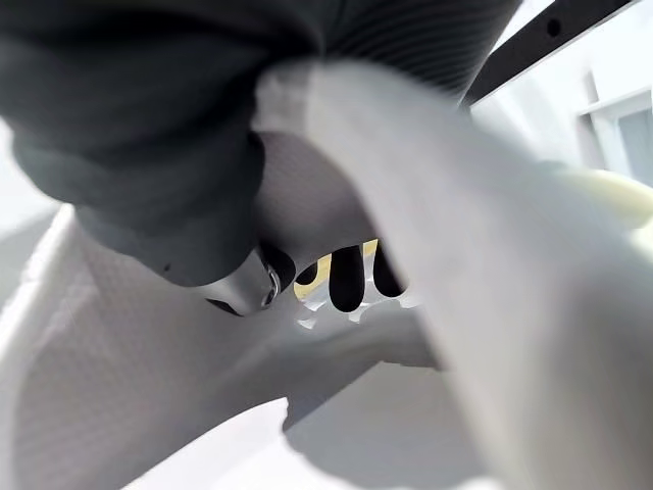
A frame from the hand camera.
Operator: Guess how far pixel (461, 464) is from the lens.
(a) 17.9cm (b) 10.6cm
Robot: (b)
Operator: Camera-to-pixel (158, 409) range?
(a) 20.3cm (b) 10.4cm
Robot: (b)
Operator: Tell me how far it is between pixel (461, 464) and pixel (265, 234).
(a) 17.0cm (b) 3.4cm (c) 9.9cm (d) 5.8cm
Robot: (c)
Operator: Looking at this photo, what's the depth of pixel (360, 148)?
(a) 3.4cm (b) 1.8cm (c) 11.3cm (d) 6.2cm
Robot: (d)
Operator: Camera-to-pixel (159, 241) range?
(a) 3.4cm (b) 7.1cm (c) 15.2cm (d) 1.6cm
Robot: (b)
